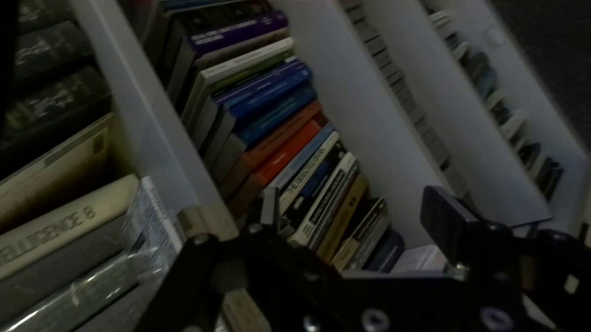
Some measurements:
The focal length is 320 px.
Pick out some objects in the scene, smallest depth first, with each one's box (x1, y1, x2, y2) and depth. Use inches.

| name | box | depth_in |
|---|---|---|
| black book | [0, 67, 110, 178] | 12.8 |
| white book | [0, 174, 139, 279] | 13.0 |
| black book | [14, 21, 93, 93] | 13.7 |
| white book | [0, 113, 113, 228] | 14.9 |
| white book | [289, 152, 356, 246] | 20.4 |
| blue book | [196, 61, 312, 169] | 20.7 |
| blue book | [210, 84, 317, 183] | 20.9 |
| blue book | [267, 123, 335, 192] | 21.3 |
| white book | [279, 131, 340, 215] | 21.5 |
| white book | [181, 37, 294, 132] | 21.6 |
| white bookshelf | [72, 0, 588, 248] | 23.6 |
| blue book | [362, 229, 405, 273] | 24.0 |
| black book | [543, 168, 564, 201] | 38.2 |
| blue book | [476, 68, 497, 100] | 38.5 |
| black book | [465, 52, 489, 84] | 39.0 |
| white book | [500, 110, 527, 141] | 39.2 |
| white book | [485, 90, 504, 111] | 39.8 |
| white book | [452, 42, 469, 61] | 40.1 |

